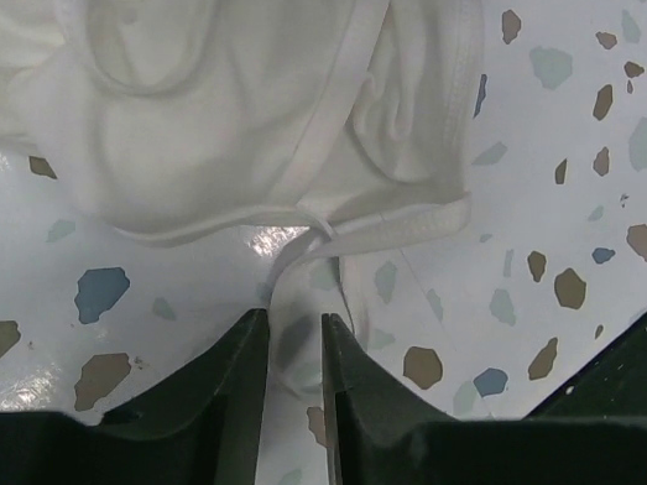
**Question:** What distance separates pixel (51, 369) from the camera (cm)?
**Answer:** 13.8

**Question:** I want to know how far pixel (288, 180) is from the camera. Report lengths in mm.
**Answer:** 130

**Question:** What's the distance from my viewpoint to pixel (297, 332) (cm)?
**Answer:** 16.0

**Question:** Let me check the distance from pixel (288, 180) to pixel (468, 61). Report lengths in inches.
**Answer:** 2.5

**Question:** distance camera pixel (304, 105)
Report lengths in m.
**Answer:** 0.128

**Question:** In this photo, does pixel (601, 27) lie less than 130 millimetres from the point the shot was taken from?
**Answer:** No

